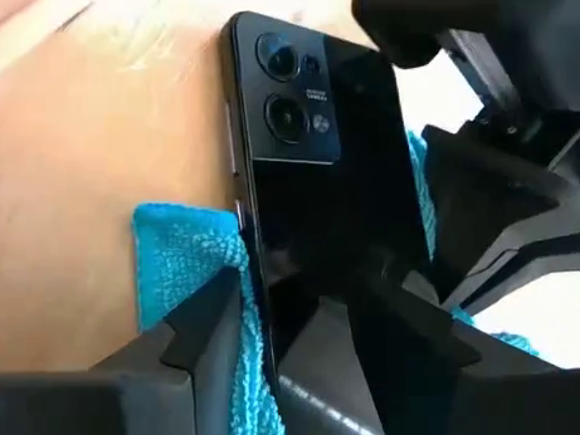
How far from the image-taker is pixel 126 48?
9.9 centimetres

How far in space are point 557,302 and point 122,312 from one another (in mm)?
336

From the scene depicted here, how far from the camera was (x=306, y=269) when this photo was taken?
116mm

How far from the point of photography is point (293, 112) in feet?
0.402

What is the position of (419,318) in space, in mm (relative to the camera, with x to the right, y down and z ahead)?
(23, 18, 75)

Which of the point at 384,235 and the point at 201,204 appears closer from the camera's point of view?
the point at 201,204

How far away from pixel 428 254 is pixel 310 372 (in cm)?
6.4

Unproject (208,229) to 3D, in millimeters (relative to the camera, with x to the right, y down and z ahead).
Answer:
(-21, 3, 102)

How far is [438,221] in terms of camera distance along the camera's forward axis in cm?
14.9

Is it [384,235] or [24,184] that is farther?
[384,235]

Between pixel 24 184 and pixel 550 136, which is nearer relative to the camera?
pixel 24 184

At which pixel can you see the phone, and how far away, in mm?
(331, 155), 128 mm

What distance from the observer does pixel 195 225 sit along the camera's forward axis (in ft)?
0.330

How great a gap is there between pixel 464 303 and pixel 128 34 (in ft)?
0.440

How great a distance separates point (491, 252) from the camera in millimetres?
134

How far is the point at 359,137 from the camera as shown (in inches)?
5.40

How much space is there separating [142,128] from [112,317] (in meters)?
0.046

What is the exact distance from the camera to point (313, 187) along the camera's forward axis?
0.122 m
